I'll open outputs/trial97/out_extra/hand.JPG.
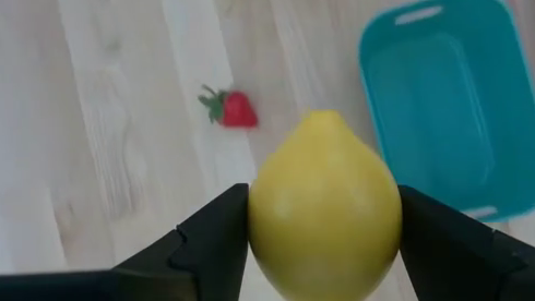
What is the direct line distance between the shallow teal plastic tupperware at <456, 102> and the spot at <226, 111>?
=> 186 millimetres.
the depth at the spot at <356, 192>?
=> 82 millimetres.
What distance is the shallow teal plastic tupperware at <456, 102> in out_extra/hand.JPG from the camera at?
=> 273 millimetres.
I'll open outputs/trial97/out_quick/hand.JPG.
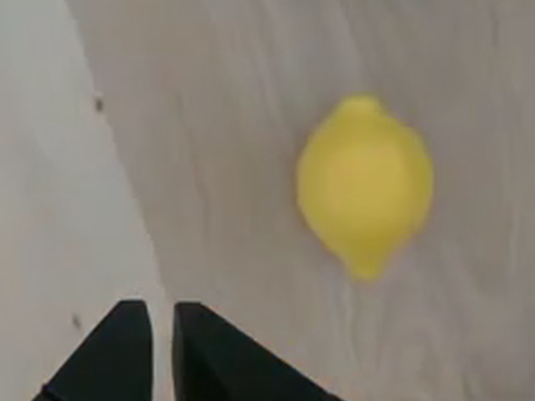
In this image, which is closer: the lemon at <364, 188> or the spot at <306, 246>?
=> The lemon at <364, 188>.
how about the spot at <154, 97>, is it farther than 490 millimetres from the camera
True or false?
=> False.
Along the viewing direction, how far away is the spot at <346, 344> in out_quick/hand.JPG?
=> 282 millimetres.
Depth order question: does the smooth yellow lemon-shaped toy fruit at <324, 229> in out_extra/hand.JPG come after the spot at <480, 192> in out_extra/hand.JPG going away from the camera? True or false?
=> False.
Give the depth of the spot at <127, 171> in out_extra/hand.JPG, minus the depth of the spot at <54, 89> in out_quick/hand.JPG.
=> 61 millimetres.
